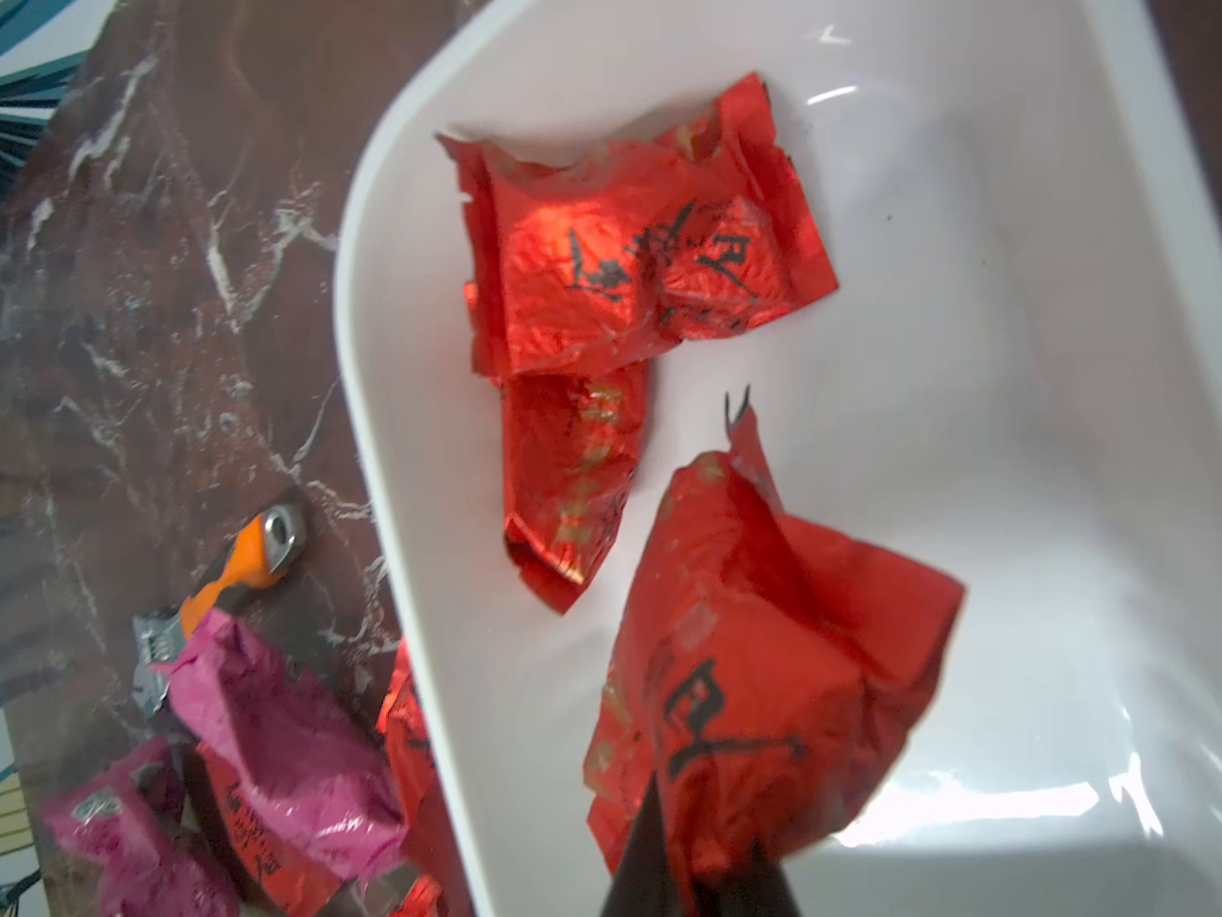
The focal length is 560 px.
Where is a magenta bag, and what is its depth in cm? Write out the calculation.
Location: (313, 775)
Edges: (192, 637), (391, 868)
Apparent size = √((391 - 192)² + (868 - 637)²) = 305 px
Actual size ≈ 12.0 cm
Distance = focal length · actual size / apparent size = 560 · 12.0 / 305 = 22.0 cm
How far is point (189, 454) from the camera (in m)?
0.30
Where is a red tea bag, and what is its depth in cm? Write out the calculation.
Location: (661, 243)
Edges: (477, 263), (805, 198)
Apparent size = √((805 - 477)² + (263 - 198)²) = 334 px
Actual size ≈ 8.1 cm
Distance = focal length · actual size / apparent size = 560 · 8.1 / 334 = 13.6 cm
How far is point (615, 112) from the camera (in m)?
0.13
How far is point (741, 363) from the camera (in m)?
0.16
